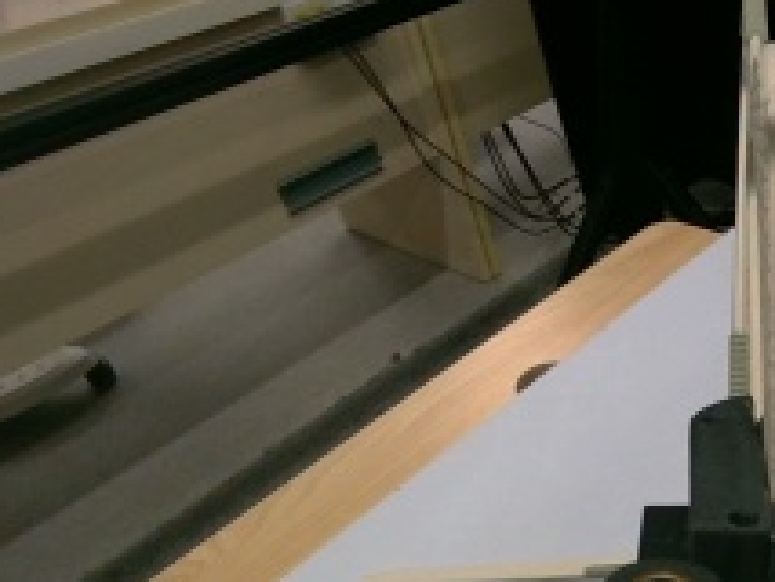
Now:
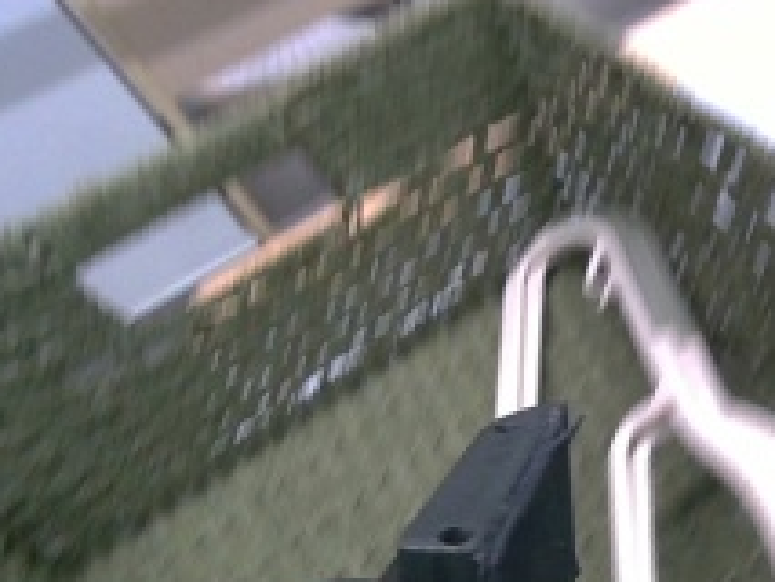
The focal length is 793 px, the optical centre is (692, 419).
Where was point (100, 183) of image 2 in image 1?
out of view
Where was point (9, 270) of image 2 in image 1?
out of view
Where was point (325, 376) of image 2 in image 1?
out of view
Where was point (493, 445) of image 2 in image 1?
on the gripper
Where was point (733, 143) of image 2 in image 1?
out of view
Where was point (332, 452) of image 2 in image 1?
out of view
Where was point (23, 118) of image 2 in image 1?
out of view
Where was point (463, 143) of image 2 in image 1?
out of view
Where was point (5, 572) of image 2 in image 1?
out of view
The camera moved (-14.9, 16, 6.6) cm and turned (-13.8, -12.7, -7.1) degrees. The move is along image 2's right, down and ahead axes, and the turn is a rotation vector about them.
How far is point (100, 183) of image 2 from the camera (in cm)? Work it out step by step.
Match in image 1: out of view, so can't triangulate
Depth by eye ≈ 24.6 cm
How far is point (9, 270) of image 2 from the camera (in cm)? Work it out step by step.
Match in image 1: out of view, so can't triangulate
Depth by eye ≈ 23.9 cm
